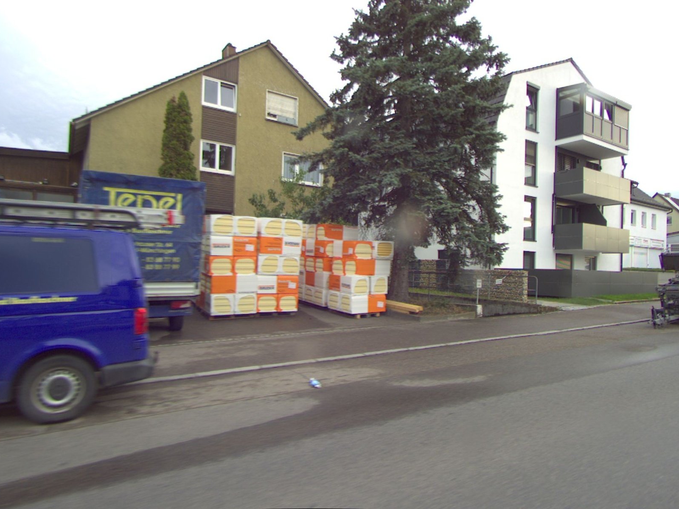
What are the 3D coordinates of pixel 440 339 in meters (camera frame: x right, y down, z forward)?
(2.06, 1.67, 8.68)

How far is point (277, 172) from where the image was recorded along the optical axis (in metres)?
16.8

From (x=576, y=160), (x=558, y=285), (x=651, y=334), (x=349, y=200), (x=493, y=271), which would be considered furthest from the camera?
(x=576, y=160)

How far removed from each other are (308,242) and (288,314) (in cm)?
287

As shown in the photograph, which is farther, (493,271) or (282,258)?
(493,271)

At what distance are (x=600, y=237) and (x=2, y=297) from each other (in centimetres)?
2648

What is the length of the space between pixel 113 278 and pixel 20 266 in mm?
825

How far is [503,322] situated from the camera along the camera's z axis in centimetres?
1104

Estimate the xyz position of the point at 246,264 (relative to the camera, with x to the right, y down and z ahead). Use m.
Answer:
(-2.41, 0.26, 10.66)

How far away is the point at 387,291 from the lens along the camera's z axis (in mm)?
13242

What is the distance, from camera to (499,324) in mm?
10634

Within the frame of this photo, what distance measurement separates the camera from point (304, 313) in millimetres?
11197

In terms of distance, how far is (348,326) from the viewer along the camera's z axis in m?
9.60

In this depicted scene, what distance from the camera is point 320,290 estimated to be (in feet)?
41.5

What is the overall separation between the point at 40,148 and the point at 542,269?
894 inches

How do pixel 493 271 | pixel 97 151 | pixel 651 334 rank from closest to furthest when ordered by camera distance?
pixel 651 334
pixel 97 151
pixel 493 271

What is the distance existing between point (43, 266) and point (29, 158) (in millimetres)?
18132

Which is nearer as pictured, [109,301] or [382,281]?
[109,301]

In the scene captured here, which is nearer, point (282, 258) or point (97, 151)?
point (282, 258)

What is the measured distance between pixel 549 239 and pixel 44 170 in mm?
25666

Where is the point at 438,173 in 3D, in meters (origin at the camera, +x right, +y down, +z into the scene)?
(2.63, -2.10, 11.42)

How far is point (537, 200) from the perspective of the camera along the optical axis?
2312 cm

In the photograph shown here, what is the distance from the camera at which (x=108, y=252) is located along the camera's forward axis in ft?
14.1
